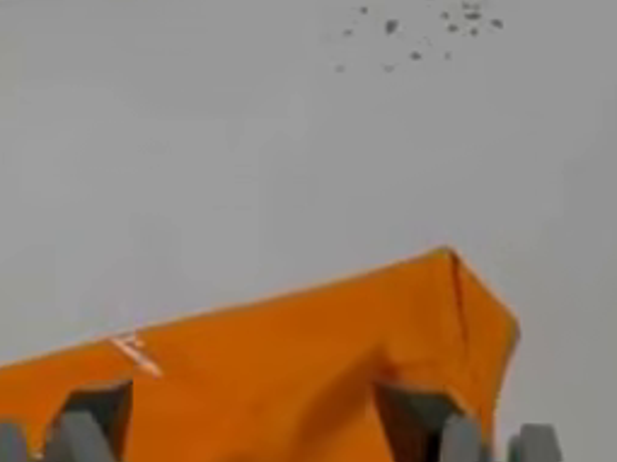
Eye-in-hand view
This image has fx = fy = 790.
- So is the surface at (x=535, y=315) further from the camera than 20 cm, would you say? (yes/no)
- Yes.
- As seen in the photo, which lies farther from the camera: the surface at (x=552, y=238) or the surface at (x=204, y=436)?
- The surface at (x=552, y=238).
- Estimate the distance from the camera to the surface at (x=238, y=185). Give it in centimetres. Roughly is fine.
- 45 cm.
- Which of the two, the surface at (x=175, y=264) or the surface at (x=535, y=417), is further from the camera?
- The surface at (x=175, y=264).
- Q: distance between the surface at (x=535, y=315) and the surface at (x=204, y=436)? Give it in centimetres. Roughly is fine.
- 15 cm.
